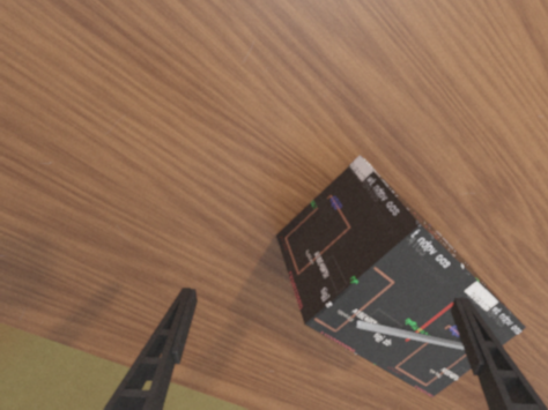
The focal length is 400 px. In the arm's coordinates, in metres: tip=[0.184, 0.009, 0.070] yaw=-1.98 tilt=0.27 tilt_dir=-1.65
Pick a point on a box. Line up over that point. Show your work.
Box: at (385, 280)
Going straight down, the gripper lands at: (271, 166)
Error right in the image ≈ 0.038 m
Error up in the image ≈ -0.024 m
Image right, in the arm's axes = (cos(yaw), sin(yaw)) = (cos(-1.98), sin(-1.98)) = (-0.398, -0.917)
Image up, in the arm's axes = (-sin(yaw), cos(yaw)) = (0.917, -0.398)
Move = error right × image right + error up × image up = 0.038 × (-0.398, -0.917) + (-0.024) × (0.917, -0.398) = (-0.037, -0.025) m
Target = tip + move = (0.184, 0.009) + (-0.037, -0.025) = (0.147, -0.016) m
Distance to move = √((-0.037)² + (-0.025)²) = 0.045 m
Already lined up (within 0.02 m)? 0.045 ≥ 0.02, so no
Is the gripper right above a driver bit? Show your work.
Driver bit: at (407, 334)
Going straight down, the gripper lands at: (271, 166)
Error right in the image ≈ 0.054 m
Error up in the image ≈ -0.058 m
Image right, in the arm's axes = (cos(yaw), sin(yaw)) = (cos(-1.98), sin(-1.98)) = (-0.398, -0.917)
Image up, in the arm's axes = (-sin(yaw), cos(yaw)) = (0.917, -0.398)
Move = error right × image right + error up × image up = 0.054 × (-0.398, -0.917) + (-0.058) × (0.917, -0.398) = (-0.075, -0.026) m
Target = tip + move = (0.184, 0.009) + (-0.075, -0.026) = (0.109, -0.017) m
Distance to move = √((-0.075)² + (-0.026)²) = 0.079 m
Lined up (within 0.02 m)? 0.079 ≥ 0.02, so no
